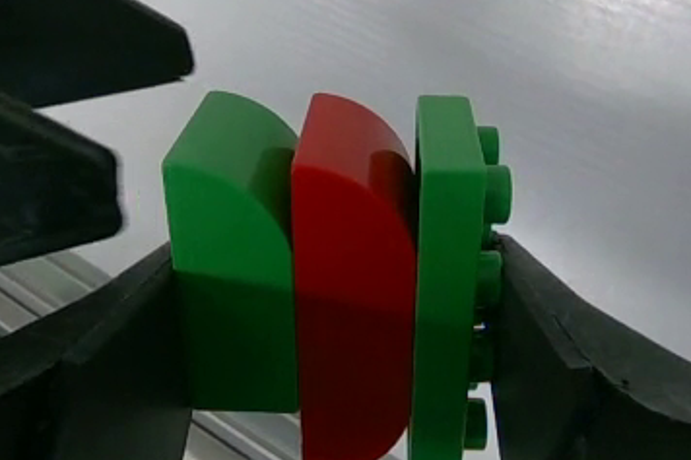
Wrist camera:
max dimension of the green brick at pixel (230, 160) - 0.055 m
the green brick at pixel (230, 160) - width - 0.019 m
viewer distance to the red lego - 0.113 m
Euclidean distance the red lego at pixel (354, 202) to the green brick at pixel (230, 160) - 0.021 m
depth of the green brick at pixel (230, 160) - 0.118 m
